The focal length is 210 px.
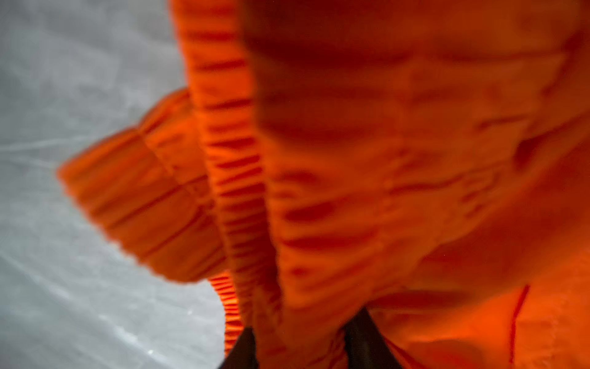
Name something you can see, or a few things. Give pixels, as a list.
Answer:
- gathered waistband [230, 160]

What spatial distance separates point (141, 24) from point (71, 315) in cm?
13.0

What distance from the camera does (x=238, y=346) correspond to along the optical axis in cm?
6.3

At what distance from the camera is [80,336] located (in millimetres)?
106

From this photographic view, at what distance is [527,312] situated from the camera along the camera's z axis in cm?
9.3

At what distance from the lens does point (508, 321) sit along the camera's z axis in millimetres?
95

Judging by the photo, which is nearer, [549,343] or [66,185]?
[66,185]

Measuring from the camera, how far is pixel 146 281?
93 mm

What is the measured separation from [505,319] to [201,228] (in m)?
0.139

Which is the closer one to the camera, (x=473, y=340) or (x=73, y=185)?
(x=73, y=185)

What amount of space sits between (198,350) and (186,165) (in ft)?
0.322

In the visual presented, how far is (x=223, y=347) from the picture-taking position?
106 mm

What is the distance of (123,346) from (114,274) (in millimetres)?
46

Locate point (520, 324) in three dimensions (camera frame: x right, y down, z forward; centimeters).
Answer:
(9.7, 6.4, 9.5)

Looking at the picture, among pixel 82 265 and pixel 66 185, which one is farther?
pixel 82 265

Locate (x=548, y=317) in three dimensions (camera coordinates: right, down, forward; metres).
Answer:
(0.108, 0.059, 0.093)

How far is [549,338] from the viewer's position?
9.6 centimetres

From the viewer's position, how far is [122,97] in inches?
2.63
